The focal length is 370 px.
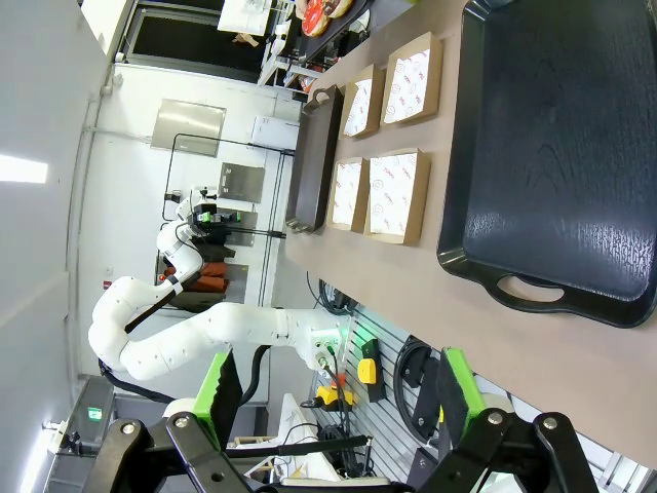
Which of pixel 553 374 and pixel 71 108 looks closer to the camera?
pixel 553 374

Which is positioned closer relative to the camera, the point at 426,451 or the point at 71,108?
the point at 426,451

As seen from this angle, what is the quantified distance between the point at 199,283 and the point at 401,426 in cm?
348.9

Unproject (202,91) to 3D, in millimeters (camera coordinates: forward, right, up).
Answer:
(3777, -1438, 1848)

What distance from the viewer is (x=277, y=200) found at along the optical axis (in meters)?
4.251

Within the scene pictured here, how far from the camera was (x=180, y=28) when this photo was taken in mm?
3587

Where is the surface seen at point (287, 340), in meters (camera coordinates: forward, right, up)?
(1.035, -0.119, -0.242)

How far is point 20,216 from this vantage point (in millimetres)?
2045

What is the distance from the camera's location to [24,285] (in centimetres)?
220.0

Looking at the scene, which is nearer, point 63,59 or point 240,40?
point 63,59

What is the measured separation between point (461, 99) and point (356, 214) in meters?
0.319

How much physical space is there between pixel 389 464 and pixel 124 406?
4.189m

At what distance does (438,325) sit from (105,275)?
409.9 cm

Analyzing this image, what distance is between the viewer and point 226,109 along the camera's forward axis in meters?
3.898

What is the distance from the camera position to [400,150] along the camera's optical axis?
23.48 inches

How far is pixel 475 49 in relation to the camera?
0.427 m

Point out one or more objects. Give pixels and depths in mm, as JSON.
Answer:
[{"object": "large black tray", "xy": [564, 153], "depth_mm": 313}]

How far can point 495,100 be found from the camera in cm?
40.6
